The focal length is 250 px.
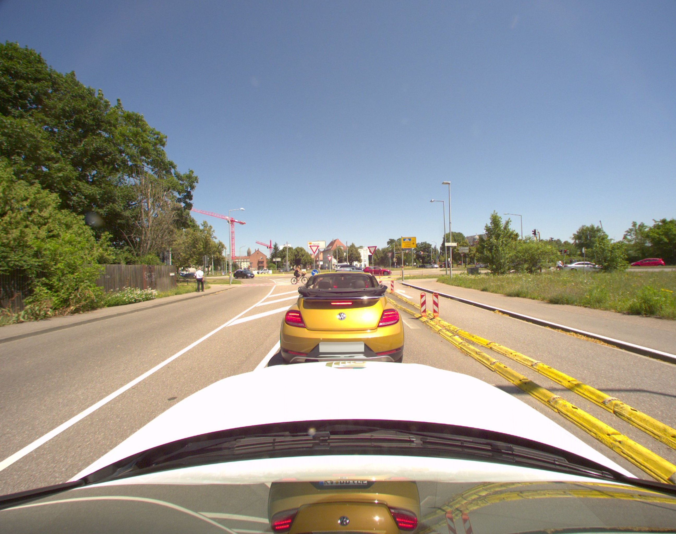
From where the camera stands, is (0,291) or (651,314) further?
(0,291)

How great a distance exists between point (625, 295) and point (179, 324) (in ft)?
44.7

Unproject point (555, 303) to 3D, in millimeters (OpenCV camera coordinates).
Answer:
(7149, 1258, 8483)

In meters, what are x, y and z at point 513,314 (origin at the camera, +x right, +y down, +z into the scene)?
(5.04, 1.43, 7.45)

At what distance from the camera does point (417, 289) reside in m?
16.6

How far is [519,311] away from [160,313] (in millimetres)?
13002

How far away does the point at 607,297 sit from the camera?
27.4 feet

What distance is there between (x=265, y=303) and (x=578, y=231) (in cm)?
9629

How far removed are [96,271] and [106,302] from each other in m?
1.70

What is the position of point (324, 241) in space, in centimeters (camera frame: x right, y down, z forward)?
(-182, -245, 2573)

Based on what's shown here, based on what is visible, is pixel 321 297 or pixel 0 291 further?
pixel 0 291

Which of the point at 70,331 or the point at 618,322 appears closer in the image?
the point at 618,322

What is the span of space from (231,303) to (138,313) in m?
3.57

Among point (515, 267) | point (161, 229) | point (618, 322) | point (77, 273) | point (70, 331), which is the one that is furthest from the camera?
point (515, 267)

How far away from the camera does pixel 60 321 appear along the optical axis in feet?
28.0

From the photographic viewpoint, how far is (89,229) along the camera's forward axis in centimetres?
1501

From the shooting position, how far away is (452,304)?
9.80 m

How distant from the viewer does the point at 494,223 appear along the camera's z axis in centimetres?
2325

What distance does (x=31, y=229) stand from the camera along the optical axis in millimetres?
10922

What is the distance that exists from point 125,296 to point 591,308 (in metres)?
18.8

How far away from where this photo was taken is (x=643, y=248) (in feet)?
154

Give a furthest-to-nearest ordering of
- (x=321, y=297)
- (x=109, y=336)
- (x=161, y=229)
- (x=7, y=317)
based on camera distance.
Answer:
(x=161, y=229) > (x=7, y=317) > (x=109, y=336) > (x=321, y=297)

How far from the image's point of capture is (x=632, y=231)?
1848 inches
